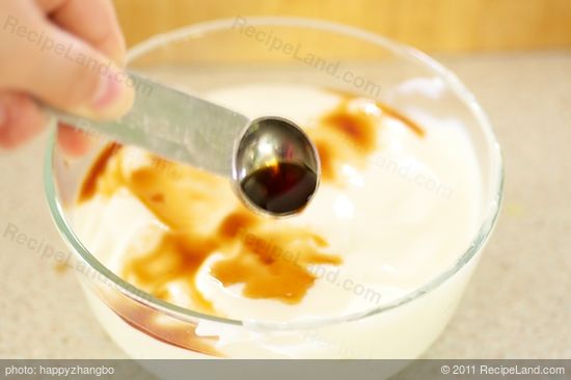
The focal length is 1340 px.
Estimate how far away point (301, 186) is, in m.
0.48
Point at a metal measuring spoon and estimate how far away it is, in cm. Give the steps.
Location: (219, 145)
Endpoints: (49, 108), (319, 179)
Size in pixels = sqrt((319 - 49)**2 + (179 - 108)**2) = 279 px
Real size ~ 9.7 cm
Depth = focal length * real size / size in pixels = 1340 * 9.7 / 279 = 46.6 cm
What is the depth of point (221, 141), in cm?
46.4
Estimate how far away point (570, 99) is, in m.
0.63
